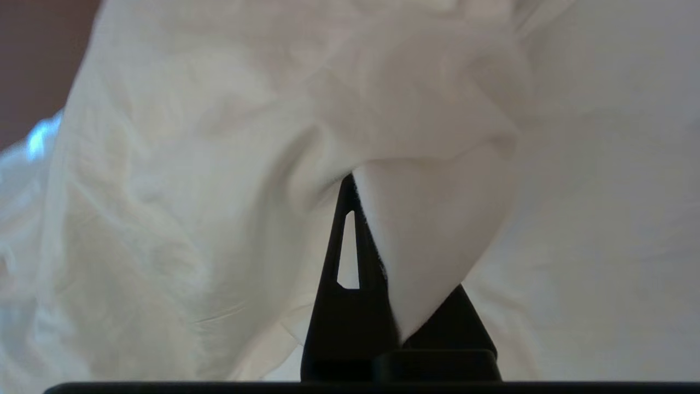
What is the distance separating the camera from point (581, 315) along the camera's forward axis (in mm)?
268

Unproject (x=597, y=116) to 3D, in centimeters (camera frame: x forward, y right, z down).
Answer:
(24.0, 16.8, -5.7)

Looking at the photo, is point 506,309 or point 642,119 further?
point 506,309

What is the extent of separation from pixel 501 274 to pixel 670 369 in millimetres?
119

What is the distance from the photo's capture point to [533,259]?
300 millimetres

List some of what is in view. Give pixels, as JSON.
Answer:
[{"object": "duvet", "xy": [426, 229]}]

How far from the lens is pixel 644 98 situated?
227mm

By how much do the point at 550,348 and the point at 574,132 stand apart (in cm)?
16.4

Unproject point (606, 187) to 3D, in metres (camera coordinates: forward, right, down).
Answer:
(0.270, 0.196, -0.009)

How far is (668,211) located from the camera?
26.1 centimetres

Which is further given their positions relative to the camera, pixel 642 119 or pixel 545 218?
pixel 545 218

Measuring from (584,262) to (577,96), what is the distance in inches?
5.09

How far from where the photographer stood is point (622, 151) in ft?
0.831

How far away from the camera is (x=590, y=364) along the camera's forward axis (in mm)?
256

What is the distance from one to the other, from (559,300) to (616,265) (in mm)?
48

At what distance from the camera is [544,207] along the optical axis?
291mm

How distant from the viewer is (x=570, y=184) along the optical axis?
277mm
